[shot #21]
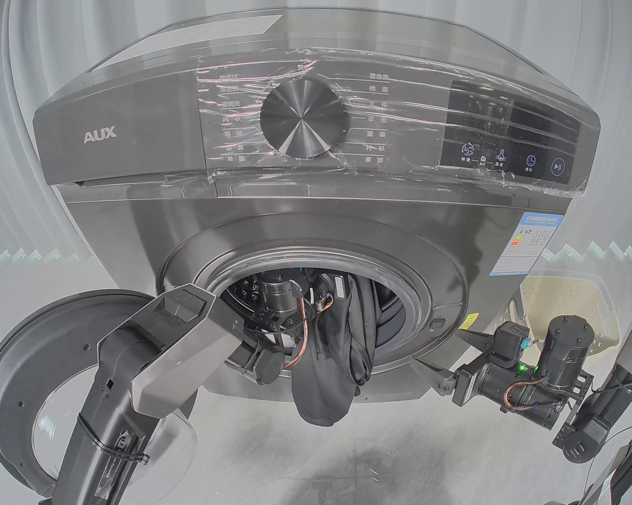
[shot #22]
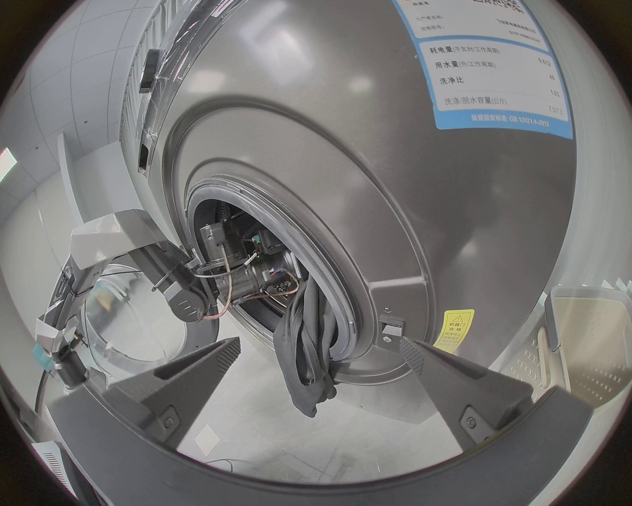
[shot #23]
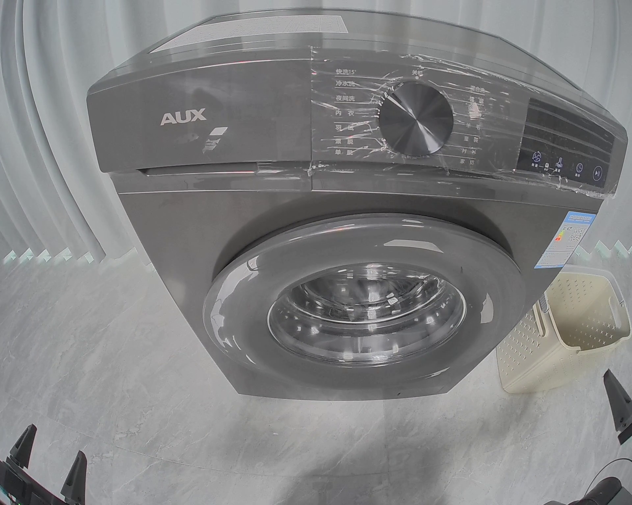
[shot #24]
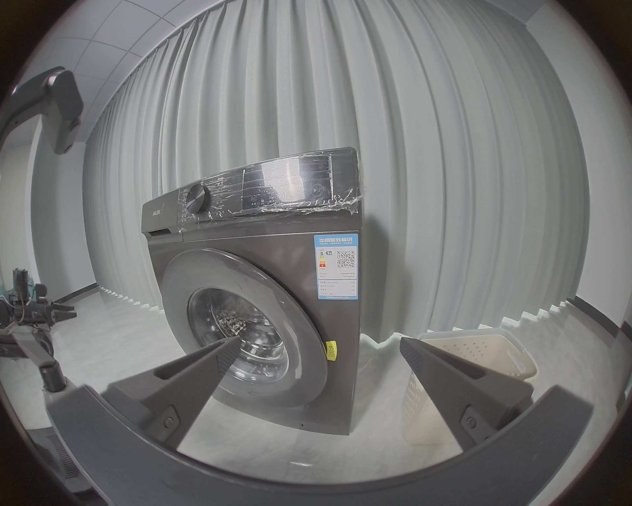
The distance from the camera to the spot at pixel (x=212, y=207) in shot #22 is 0.25 m.
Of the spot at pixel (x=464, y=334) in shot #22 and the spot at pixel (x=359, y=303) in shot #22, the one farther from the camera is the spot at pixel (x=359, y=303) in shot #22.
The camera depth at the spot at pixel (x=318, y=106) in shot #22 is 0.07 m.
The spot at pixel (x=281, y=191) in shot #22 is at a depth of 0.12 m.
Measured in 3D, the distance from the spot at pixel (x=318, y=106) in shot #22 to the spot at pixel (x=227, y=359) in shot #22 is 0.14 m.
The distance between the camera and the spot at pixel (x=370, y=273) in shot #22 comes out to 0.12 m.
